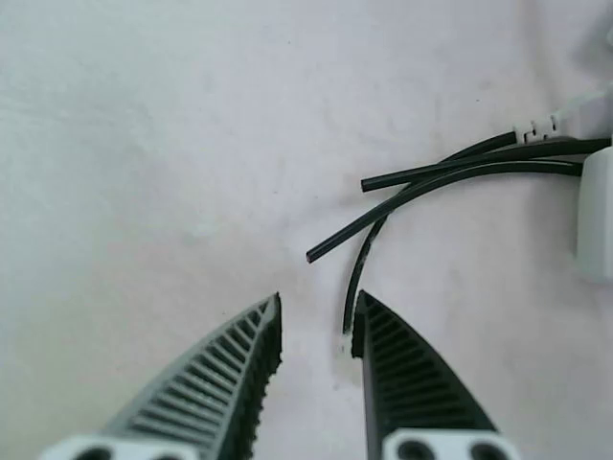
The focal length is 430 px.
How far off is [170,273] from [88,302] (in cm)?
4.0

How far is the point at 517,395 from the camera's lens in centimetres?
16.0

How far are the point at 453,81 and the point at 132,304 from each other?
167 millimetres

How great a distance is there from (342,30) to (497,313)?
13.8 centimetres

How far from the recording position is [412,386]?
9.5 cm

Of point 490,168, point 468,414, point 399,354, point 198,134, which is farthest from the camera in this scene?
point 198,134

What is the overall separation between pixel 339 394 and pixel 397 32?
0.155 meters

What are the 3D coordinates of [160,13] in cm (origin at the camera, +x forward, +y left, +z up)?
(21.3, 7.2, 10.7)

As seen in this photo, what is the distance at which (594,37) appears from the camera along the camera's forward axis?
17.8 cm

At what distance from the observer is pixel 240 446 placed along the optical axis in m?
0.084

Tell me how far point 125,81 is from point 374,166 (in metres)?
0.127

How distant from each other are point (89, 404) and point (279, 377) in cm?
8.4

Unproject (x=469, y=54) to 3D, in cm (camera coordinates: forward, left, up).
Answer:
(18.3, -6.8, 7.5)

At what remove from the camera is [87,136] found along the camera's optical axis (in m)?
0.208

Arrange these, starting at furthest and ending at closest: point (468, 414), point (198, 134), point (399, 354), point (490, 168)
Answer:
point (198, 134)
point (490, 168)
point (399, 354)
point (468, 414)

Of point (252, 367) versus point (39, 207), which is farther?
point (39, 207)

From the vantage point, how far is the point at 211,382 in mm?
92

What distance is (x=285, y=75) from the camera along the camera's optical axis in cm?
19.6

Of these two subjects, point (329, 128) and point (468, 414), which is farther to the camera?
point (329, 128)

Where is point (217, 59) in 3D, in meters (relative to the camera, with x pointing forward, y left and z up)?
(0.203, 0.042, 0.080)

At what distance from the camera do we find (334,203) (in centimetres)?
18.2

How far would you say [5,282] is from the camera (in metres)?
0.202
